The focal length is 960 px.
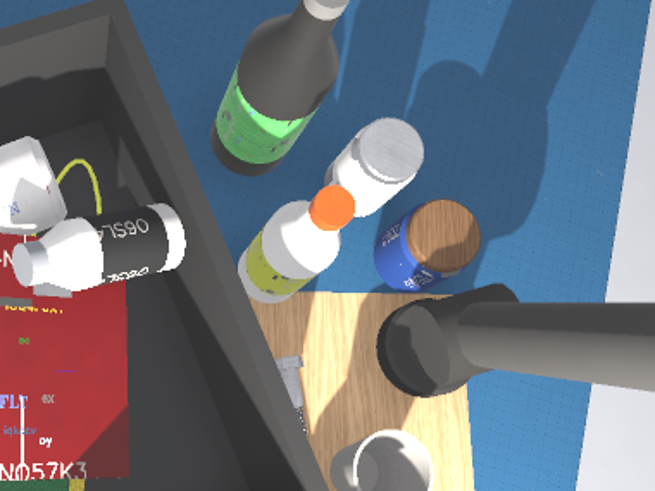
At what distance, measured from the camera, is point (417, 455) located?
79.7cm

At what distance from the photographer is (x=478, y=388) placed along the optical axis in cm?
92.4

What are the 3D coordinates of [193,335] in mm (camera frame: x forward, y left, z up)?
(828, 116, -78)

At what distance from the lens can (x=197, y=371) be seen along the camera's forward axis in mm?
855

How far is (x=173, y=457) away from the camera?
0.832 meters

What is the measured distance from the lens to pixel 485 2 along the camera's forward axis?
1025mm

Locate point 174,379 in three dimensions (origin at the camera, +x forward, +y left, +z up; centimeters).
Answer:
(84.8, 13.6, -12.0)

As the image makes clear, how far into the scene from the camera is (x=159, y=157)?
2.295ft

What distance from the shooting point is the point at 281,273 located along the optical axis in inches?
30.50

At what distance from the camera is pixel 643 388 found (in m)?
0.579

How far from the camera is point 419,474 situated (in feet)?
2.623
